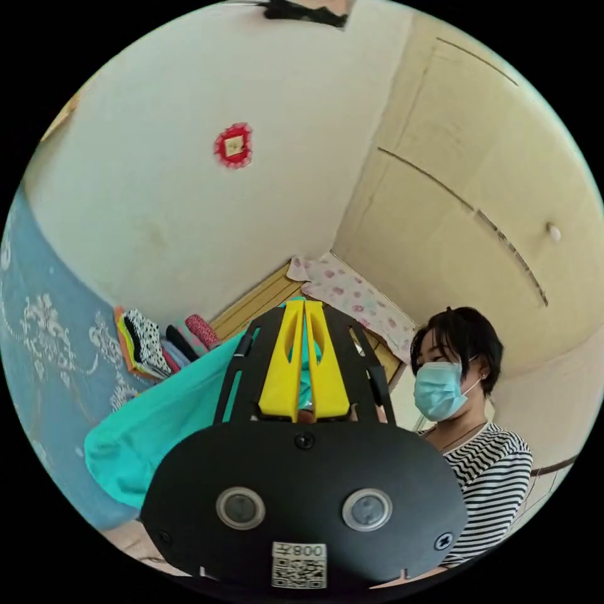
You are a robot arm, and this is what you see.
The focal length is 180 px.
Question: What's the distance from my viewpoint to pixel x=259, y=267 (m)?
Answer: 1.98 meters.

Question: Pixel x=289, y=274 — depth (m)?
Answer: 2.30 meters.

Question: Need the camera-distance difference: pixel x=250, y=294 minus pixel x=419, y=192. [m]
Answer: 0.85 meters.

Question: Please determine whether pixel x=392, y=248 is closer to the camera than pixel x=424, y=225.
Answer: No.

